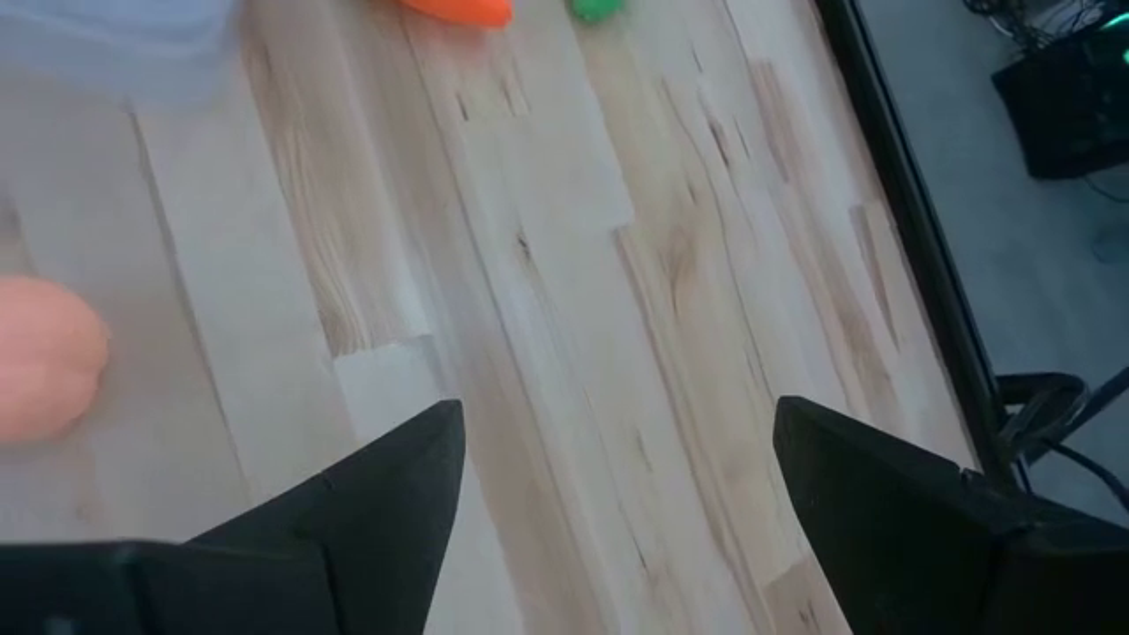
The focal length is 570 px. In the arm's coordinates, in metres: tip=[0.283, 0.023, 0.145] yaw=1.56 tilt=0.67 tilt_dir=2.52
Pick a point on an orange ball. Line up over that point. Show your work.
Orange ball: pixel (53, 328)
Spot straight below the gripper: (435, 420)
Error right in the picture ~ -0.127 m
Error up in the picture ~ 0.027 m
Picture right, in the arm's axes = (cos(yaw), sin(yaw)) = (cos(1.56), sin(1.56)) = (0.011, 1.000)
Picture up, in the arm's axes = (-sin(yaw), cos(yaw)) = (-1.000, 0.011)
Move = error right * picture right + error up * picture up = -0.127 * (0.011, 1.000) + 0.027 * (-1.000, 0.011) = (-0.028, -0.127) m
Target = tip + move = (0.283, 0.023) + (-0.028, -0.127) = (0.255, -0.104) m
Length of the move = sqrt((-0.028)**2 + (-0.127)**2) = 0.130 m
Lined up already (within 0.02 m)? 0.130 >= 0.02, so no
